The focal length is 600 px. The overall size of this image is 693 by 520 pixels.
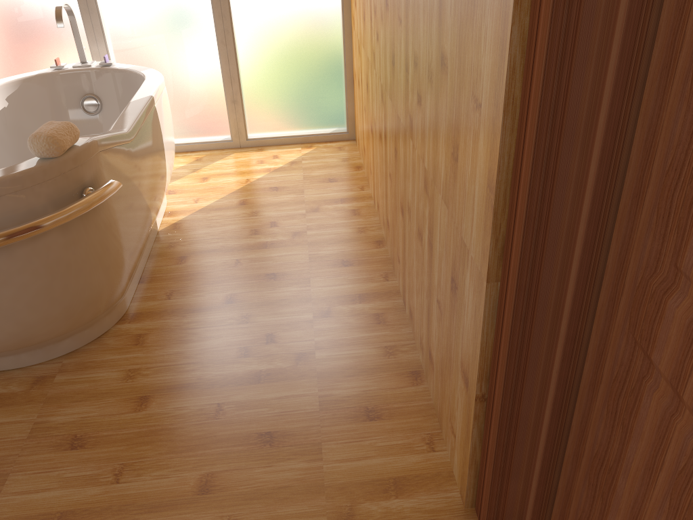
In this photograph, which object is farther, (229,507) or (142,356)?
(142,356)

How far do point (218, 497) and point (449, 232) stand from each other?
2.86ft

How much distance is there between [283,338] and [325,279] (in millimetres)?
380

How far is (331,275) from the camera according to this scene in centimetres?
236

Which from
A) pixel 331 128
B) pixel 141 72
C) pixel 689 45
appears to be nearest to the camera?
pixel 689 45

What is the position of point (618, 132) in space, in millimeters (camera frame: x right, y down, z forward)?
(390, -183, 859)

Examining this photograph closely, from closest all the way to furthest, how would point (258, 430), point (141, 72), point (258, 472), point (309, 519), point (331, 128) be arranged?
point (309, 519) → point (258, 472) → point (258, 430) → point (141, 72) → point (331, 128)

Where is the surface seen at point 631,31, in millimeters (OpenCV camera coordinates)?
(373, -299, 787)

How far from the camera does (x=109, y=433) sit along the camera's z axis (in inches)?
67.2

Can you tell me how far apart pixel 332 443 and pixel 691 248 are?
113cm

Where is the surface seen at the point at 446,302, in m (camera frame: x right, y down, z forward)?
(0.24, 0.11, 1.47)

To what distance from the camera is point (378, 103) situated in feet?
7.98

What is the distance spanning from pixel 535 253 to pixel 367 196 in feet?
6.56

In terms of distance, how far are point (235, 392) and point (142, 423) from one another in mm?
278

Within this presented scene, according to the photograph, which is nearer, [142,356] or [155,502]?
[155,502]

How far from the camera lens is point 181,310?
221 cm

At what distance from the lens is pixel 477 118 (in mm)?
1082

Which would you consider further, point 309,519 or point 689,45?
point 309,519

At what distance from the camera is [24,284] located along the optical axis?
1703mm

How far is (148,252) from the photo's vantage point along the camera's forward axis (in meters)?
2.55

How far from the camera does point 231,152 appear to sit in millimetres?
3561

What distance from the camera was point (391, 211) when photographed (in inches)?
91.1

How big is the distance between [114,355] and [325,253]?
92cm
